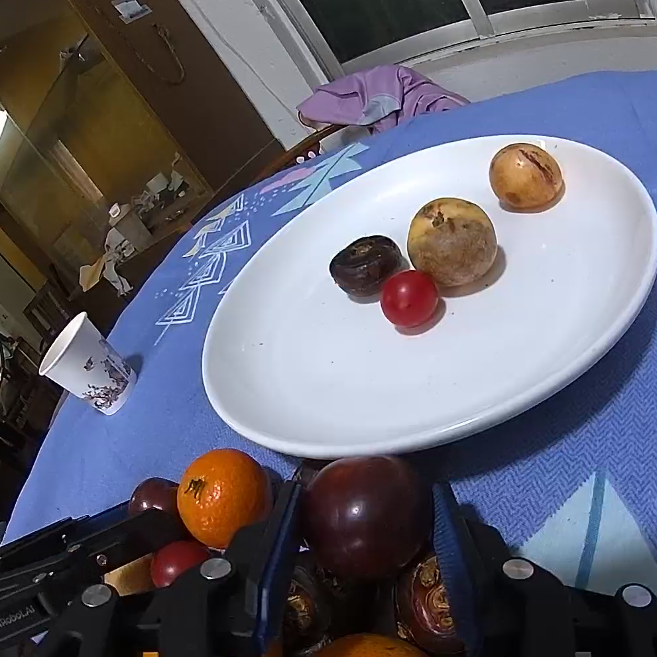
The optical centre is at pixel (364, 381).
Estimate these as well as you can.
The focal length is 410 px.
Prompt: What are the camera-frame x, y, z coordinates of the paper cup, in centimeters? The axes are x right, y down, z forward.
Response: (-24.6, -1.9, 30.1)

